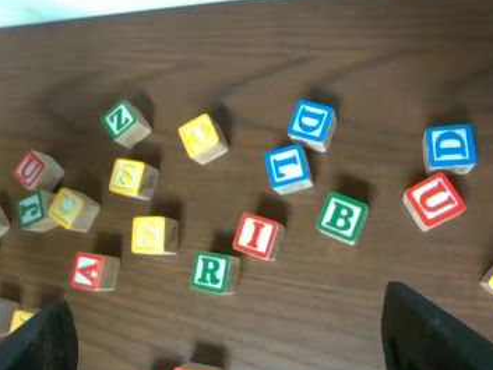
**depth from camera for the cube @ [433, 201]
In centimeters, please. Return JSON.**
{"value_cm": 31.6}

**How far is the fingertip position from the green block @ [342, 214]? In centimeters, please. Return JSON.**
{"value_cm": 25.7}

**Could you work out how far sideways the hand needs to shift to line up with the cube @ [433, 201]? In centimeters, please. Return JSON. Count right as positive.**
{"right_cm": 15.1}

